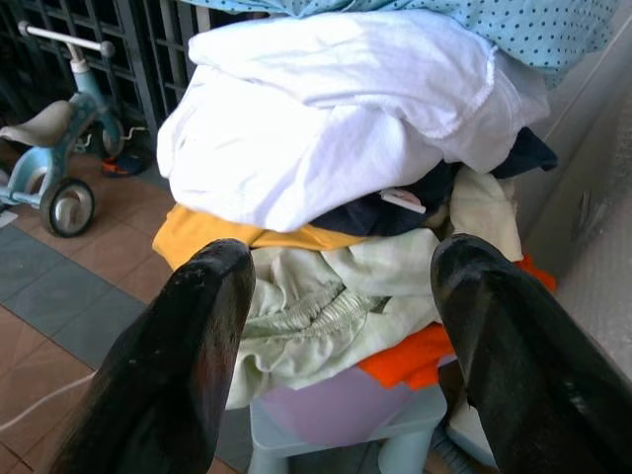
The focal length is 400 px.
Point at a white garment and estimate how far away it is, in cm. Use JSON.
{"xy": [326, 118], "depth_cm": 23.5}
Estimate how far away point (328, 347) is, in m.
0.281
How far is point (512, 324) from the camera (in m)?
0.067
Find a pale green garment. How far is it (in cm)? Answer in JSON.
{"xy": [326, 316], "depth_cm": 29.1}
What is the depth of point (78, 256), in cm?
109.3
